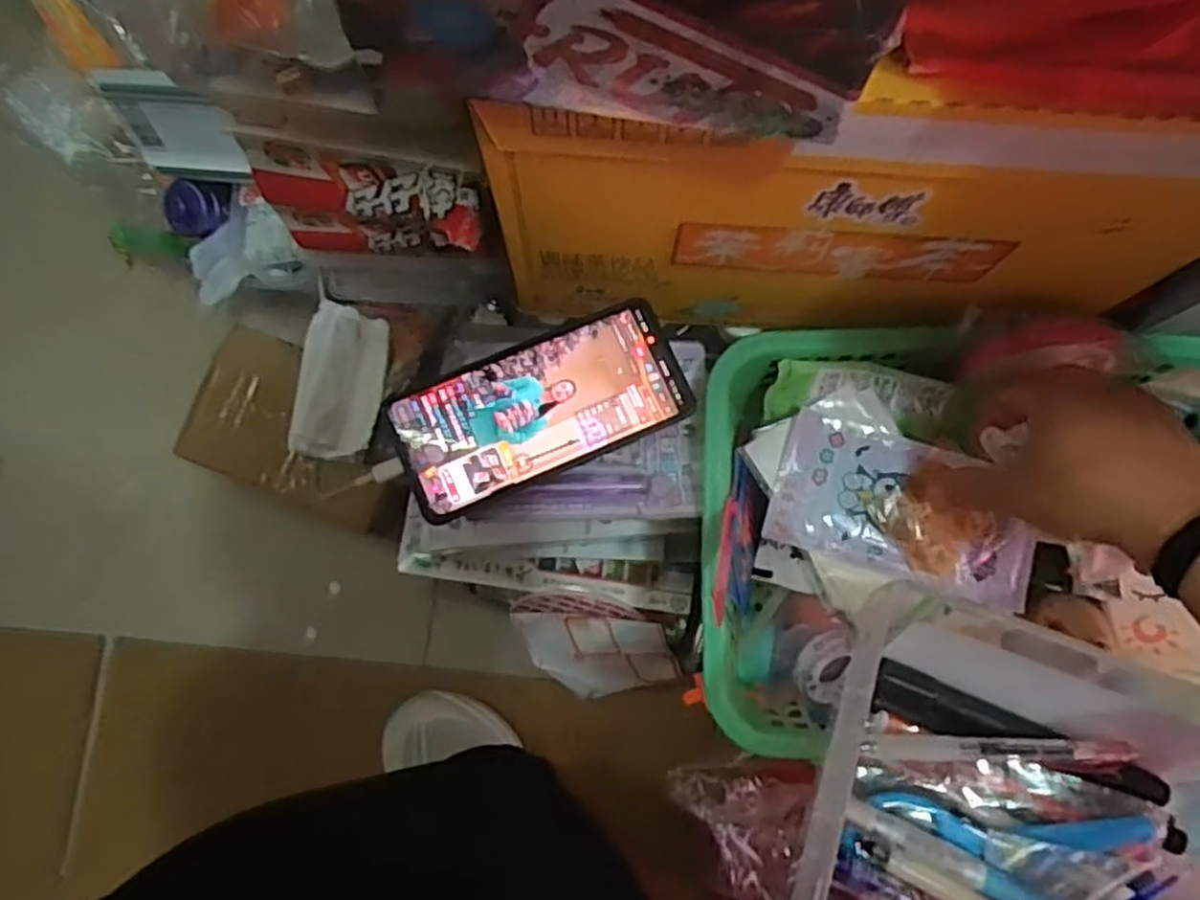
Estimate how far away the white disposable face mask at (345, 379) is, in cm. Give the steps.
Opposite edges: (353, 306), (327, 460)
True size across the view ≈ 9.4 cm
Size in pixels = √((353 - 327)² + (460 - 306)²) = 156 px
Focal length ≈ 760 px
Distance = focal length × true size / size in pixels = 760 × 9.4 / 156 = 45.8 cm
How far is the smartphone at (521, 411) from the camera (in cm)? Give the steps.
Opposite edges: (402, 466), (672, 348)
True size across the view ≈ 16.9 cm
Size in pixels = √((672 - 402)² + (466 - 348)²) = 295 px
Distance = focal length × true size / size in pixels = 760 × 16.9 / 295 = 43.5 cm
